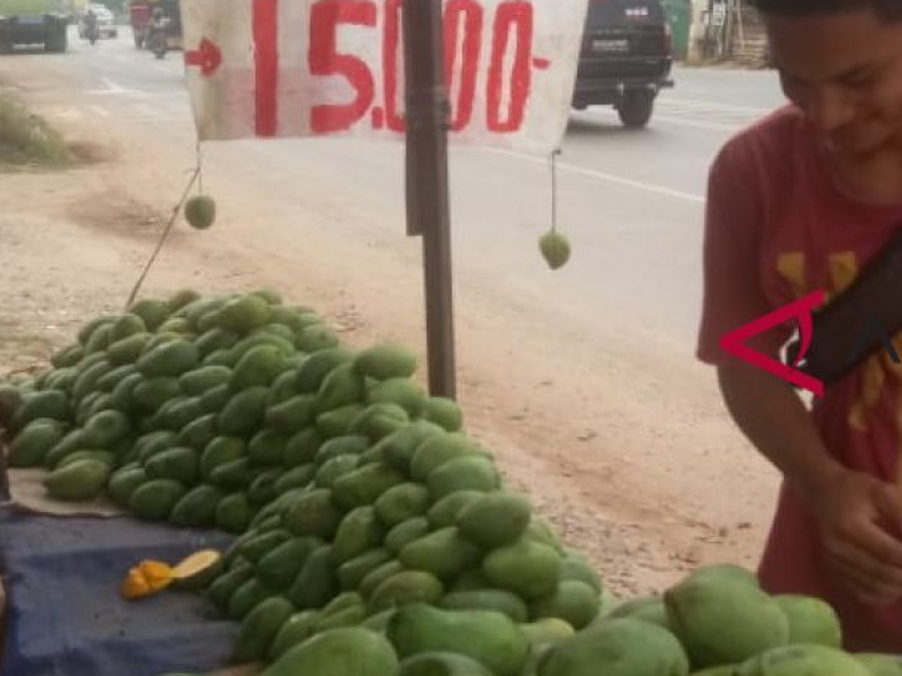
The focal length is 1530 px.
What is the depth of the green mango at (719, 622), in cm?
152.1
